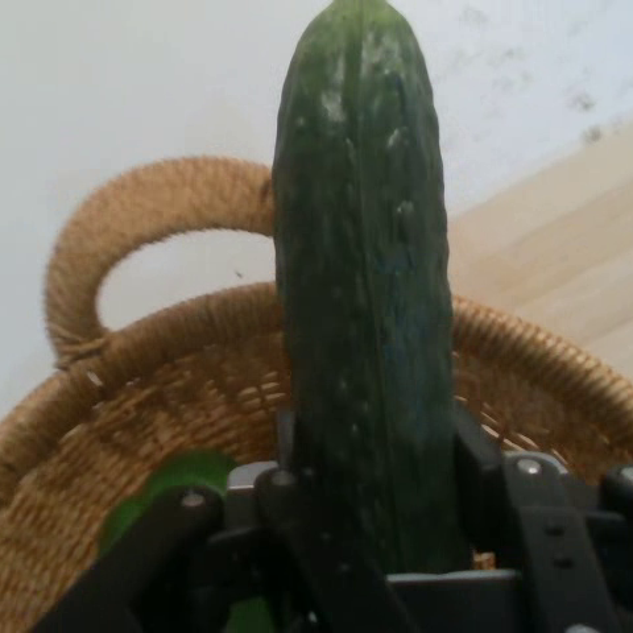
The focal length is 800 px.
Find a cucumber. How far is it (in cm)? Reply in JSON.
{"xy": [365, 289], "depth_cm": 14.3}
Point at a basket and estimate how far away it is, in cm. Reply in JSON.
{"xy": [162, 342], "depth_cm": 26.9}
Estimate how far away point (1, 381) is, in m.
0.38
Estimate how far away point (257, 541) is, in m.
0.13
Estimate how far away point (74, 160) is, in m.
0.42
